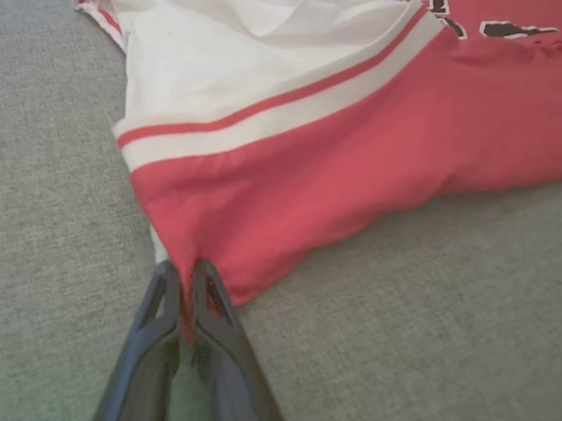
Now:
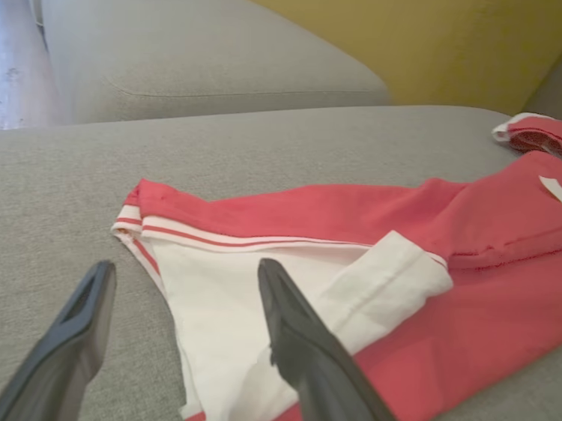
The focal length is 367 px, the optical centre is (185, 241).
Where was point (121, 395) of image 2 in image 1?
[33, 218]
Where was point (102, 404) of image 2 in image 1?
[5, 228]
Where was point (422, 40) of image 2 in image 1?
out of view
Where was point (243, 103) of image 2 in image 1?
out of view
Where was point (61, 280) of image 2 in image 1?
out of view
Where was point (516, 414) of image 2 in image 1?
out of view
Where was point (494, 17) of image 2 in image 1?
out of view
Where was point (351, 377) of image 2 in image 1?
on the gripper
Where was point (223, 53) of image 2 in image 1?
out of view
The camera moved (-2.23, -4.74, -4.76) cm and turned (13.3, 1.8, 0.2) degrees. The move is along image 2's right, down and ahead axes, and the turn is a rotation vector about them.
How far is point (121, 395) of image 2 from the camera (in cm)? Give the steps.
Match in image 1: (33, 218)
Lens distortion: small
With the camera's turn undone = (33, 218) rotated by (-13.3, -1.8, -0.2) degrees = (17, 305)
Parallax in x = 17 − 121 = -104 px
Pixels from centre = 17 − 185 = -168 px
Depth = (focal length × move right − pixels from centre × move ahead) / parallax = (367 × (-2.23) − (-168) × (-4.76)) / (-104) = (-818.41 − 799.68) / (-104) = -1618.09 / (-104) = 15.6 cm
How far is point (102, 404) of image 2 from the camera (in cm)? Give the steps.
Match in image 1: (5, 228)
Lens distortion: small
With the camera's turn undone = (5, 228) rotated by (-13.3, -1.8, -0.2) degrees = (-13, 315)
Parallax in x = -13 − 102 = -115 px
Pixels from centre = -13 − 185 = -198 px
Depth = (focal length × move right − pixels from centre × move ahead) / parallax = (367 × (-2.23) − (-198) × (-4.76)) / (-115) = (-818.41 − 942.48) / (-115) = -1760.89 / (-115) = 15.3 cm
